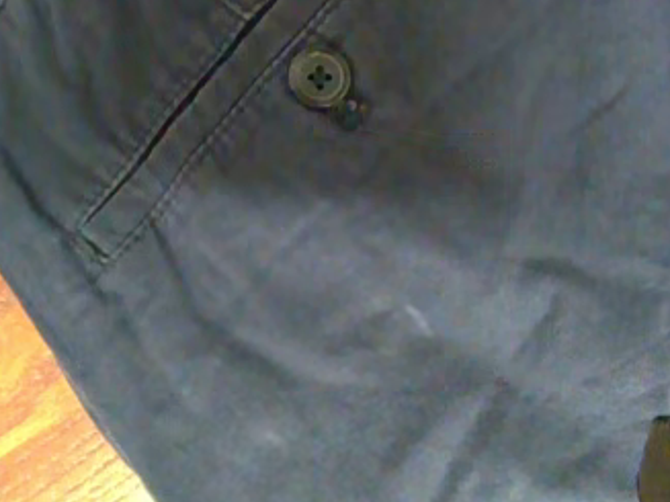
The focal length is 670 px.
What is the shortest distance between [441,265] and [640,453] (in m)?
0.066

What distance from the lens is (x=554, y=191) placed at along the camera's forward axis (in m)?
0.162

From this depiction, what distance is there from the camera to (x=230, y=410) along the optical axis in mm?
172

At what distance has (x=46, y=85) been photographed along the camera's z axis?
0.548 ft

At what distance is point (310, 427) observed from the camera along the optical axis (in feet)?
0.560

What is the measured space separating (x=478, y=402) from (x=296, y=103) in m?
0.087

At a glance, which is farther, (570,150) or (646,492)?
(570,150)

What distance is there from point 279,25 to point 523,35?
59 millimetres

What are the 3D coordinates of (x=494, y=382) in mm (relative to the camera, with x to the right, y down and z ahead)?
(39, 32, 167)

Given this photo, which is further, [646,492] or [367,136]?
[367,136]

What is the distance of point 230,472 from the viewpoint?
0.174 m

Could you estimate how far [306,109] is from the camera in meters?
0.165

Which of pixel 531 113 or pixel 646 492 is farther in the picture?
pixel 531 113

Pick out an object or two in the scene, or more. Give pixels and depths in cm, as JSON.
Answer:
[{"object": "button", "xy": [318, 72], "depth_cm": 16.4}]

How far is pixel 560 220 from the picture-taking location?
16.2 centimetres

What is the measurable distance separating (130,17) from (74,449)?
0.396ft

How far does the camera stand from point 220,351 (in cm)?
17.2

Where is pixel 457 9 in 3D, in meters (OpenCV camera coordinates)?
(0.030, -0.059, 0.161)
